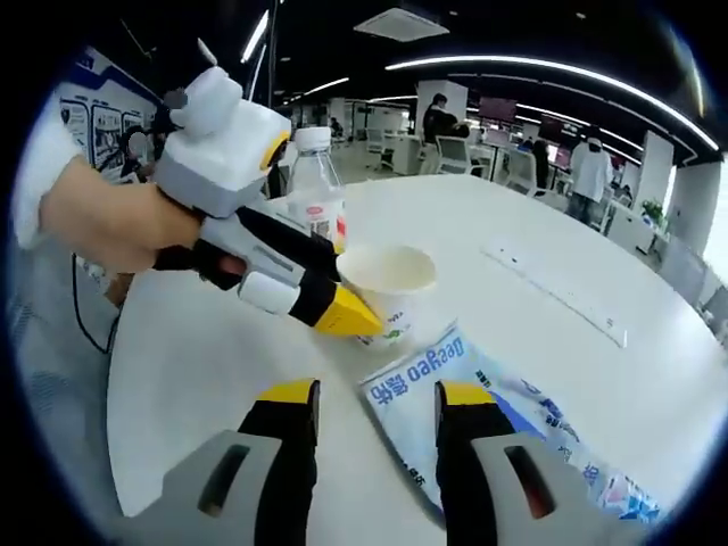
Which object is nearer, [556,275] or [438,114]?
[556,275]

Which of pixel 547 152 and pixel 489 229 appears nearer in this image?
pixel 489 229

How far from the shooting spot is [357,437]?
0.469 ft

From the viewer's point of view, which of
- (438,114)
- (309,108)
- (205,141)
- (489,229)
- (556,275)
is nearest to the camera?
(205,141)

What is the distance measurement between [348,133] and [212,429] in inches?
241.90

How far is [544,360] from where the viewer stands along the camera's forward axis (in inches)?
7.52

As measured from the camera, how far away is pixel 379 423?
0.499ft

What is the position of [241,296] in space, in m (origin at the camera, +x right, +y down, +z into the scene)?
(-0.071, 0.010, 0.114)

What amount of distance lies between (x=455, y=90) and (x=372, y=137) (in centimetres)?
260.2

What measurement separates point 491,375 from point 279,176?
0.693m

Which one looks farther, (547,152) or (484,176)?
(484,176)

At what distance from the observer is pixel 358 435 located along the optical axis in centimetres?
14.4

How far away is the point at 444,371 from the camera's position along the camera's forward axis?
0.573 feet

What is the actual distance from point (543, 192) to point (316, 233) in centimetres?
268.6

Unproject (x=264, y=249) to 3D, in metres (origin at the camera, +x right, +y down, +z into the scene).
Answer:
(-0.062, -0.015, 0.124)

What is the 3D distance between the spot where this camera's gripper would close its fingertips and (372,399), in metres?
0.045

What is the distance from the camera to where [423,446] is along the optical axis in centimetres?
12.9

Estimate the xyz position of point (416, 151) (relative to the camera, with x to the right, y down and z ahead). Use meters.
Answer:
(0.749, -2.216, 3.787)

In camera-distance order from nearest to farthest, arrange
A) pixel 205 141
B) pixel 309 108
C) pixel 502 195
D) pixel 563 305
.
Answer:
pixel 205 141, pixel 563 305, pixel 502 195, pixel 309 108

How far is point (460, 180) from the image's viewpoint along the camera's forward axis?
81.8 cm

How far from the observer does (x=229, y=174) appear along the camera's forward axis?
0.300ft

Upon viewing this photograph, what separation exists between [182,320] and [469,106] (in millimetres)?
6739

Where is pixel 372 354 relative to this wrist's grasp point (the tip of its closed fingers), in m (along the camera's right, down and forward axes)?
(-0.013, 0.014, 0.077)

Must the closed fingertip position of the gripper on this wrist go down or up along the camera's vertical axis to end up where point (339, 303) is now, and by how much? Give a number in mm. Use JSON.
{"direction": "up", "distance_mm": 40}

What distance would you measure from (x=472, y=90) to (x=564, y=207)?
14.984 feet

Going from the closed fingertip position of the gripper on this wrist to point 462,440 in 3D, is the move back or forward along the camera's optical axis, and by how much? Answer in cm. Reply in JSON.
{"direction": "back", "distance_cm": 6.7}

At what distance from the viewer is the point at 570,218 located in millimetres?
609
